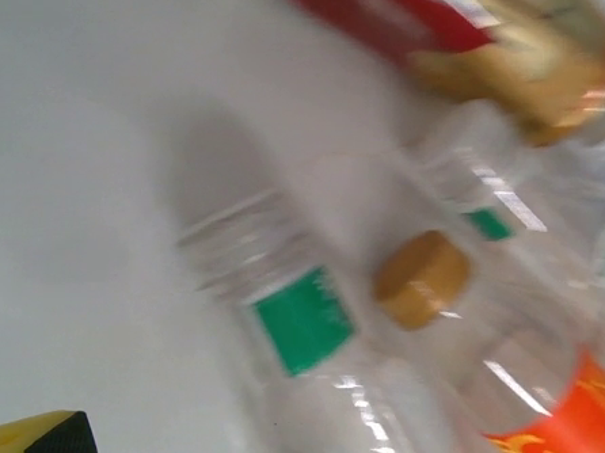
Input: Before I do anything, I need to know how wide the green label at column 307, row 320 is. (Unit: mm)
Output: 26 millimeters
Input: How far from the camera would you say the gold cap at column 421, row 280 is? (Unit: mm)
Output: 196 millimeters
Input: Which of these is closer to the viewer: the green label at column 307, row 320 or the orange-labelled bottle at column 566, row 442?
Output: the green label
